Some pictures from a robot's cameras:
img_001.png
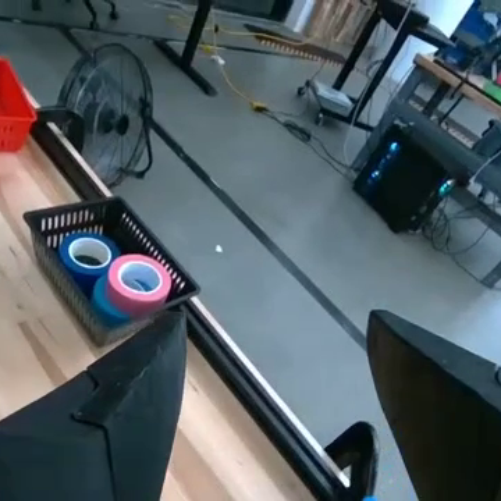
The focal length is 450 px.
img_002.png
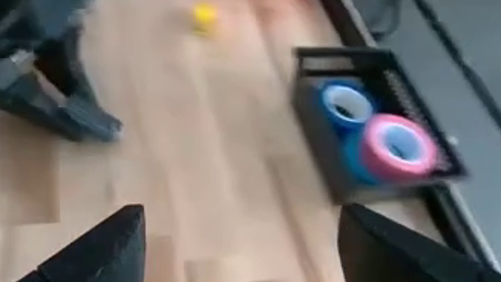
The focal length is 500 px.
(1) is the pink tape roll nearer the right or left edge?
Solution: right
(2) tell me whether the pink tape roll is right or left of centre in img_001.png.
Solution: left
